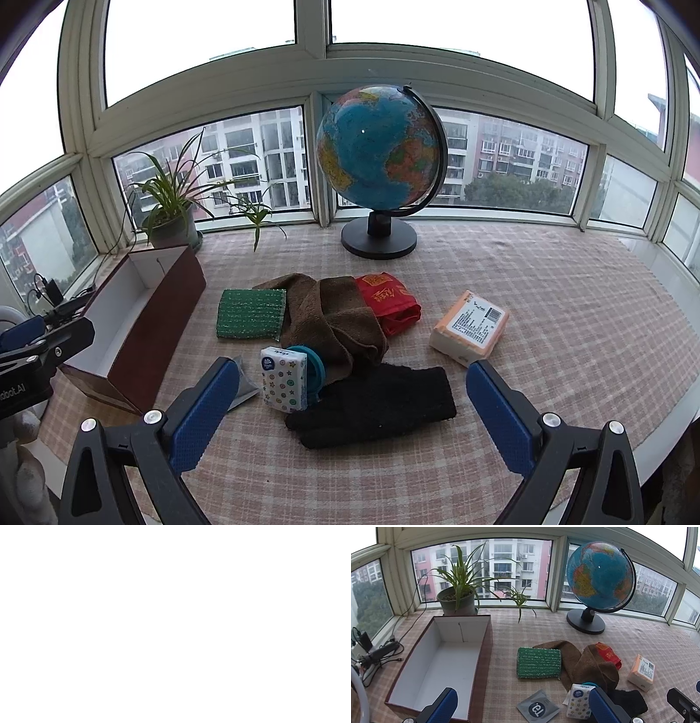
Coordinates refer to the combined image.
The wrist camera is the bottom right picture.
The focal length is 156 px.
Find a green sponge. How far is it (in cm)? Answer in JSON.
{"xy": [538, 663], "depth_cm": 39.7}
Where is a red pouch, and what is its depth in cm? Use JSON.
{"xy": [607, 654], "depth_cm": 41.3}
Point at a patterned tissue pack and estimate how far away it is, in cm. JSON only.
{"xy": [578, 701], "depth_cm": 29.2}
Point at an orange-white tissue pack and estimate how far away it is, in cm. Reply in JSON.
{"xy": [642, 672], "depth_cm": 36.1}
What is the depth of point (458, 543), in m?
0.496
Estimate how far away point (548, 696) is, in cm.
35.6
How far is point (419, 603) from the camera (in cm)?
63.5
